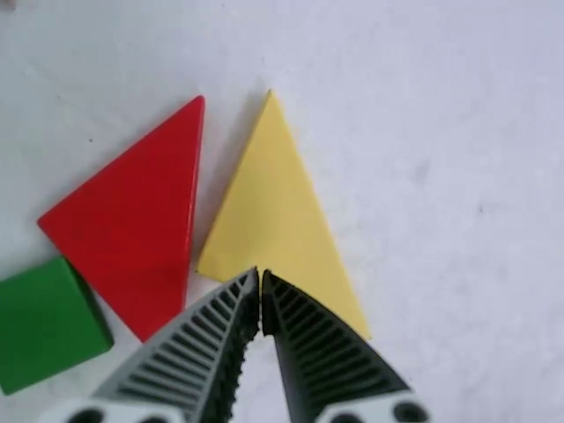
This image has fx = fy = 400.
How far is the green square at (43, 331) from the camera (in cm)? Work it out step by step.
Actual size ≈ 3.2 cm
Endpoints: (18, 274), (60, 371)
Apparent size = √((60 − 18)² + (371 − 274)²) = 106 px
Depth = focal length × actual size / apparent size = 400 × 3.2 / 106 = 12.1 cm
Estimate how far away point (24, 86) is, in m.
0.127
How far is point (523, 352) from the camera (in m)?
0.153
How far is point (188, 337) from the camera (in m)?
0.095
